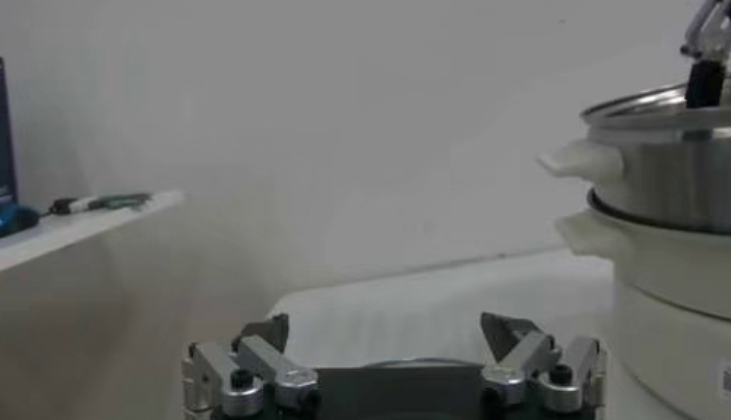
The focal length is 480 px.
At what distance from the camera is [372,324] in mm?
608

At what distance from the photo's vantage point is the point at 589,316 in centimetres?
51.3

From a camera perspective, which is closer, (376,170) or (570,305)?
(570,305)

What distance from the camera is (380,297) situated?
2.266ft

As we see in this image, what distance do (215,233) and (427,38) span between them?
1.514 feet

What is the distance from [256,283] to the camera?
81.7cm

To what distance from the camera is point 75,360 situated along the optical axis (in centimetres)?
89.9

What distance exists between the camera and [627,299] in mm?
372

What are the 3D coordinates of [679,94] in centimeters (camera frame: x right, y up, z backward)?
(30.2, 11.1, -46.1)

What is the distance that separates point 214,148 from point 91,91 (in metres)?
0.230

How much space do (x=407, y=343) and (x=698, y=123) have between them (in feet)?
1.197

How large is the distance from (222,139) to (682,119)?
2.126ft

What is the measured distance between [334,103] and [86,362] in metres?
0.676

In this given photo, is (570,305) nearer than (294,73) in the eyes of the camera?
Yes

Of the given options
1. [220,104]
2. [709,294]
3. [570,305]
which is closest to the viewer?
[709,294]

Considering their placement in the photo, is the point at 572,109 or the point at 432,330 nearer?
the point at 432,330

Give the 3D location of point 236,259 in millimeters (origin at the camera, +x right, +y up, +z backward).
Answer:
(-220, -84, -813)

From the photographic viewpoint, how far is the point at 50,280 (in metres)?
0.870

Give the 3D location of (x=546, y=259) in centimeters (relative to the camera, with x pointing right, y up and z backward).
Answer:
(26.3, -7.2, -70.0)

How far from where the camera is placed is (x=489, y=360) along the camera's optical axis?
47.4cm

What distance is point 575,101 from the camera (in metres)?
0.689

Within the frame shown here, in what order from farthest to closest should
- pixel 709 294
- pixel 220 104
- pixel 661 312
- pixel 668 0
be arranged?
pixel 220 104 > pixel 668 0 > pixel 661 312 > pixel 709 294

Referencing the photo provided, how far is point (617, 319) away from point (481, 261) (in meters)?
0.344
